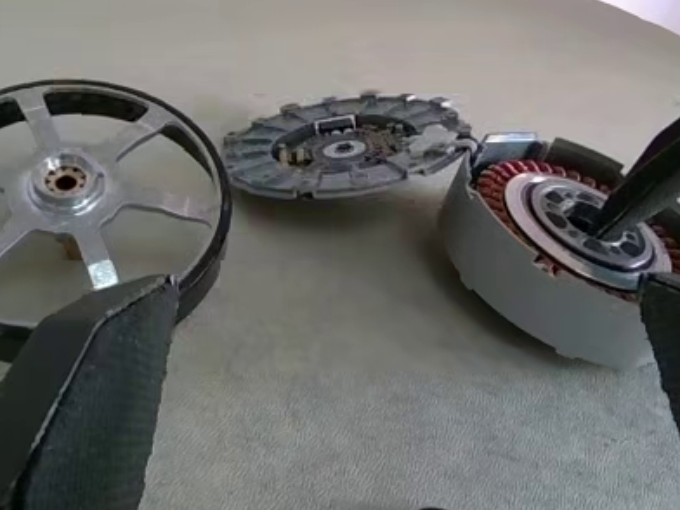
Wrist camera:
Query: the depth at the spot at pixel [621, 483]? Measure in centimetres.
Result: 18.1 cm
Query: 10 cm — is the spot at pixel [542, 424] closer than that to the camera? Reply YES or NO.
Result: NO
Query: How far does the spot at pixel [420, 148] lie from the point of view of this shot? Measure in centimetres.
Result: 24.7 cm
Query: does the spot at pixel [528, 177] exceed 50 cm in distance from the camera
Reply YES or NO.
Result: NO
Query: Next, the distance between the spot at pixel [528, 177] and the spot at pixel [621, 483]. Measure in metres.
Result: 0.105 m
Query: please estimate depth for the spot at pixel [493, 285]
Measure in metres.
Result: 0.213 m
